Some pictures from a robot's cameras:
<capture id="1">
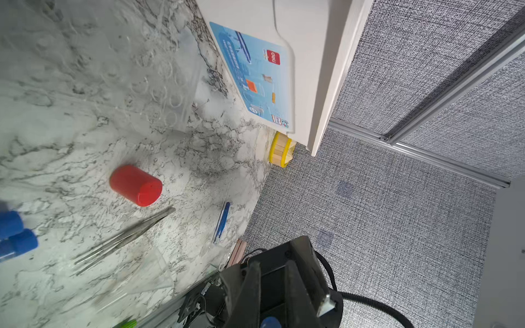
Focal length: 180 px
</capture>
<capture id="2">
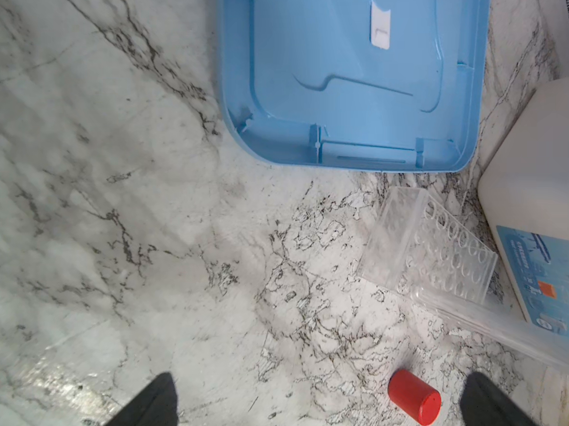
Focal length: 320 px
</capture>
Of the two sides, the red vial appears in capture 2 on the right.
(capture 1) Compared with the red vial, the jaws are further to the right in the image.
